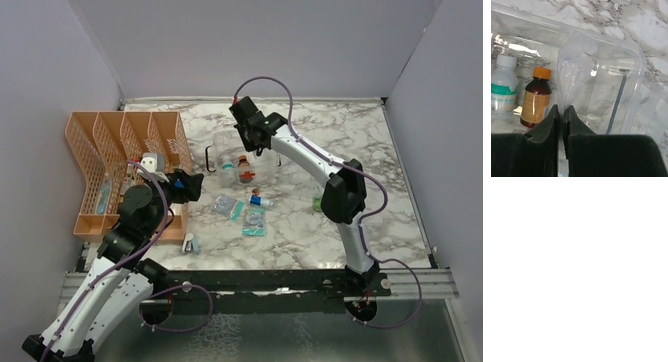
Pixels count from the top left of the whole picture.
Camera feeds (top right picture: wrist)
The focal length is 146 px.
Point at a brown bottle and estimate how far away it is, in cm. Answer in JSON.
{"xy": [536, 97], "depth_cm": 22.8}
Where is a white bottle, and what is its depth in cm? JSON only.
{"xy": [503, 90], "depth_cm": 21.8}
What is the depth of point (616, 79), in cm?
29.1
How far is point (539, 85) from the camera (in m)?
0.232
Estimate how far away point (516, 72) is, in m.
0.259
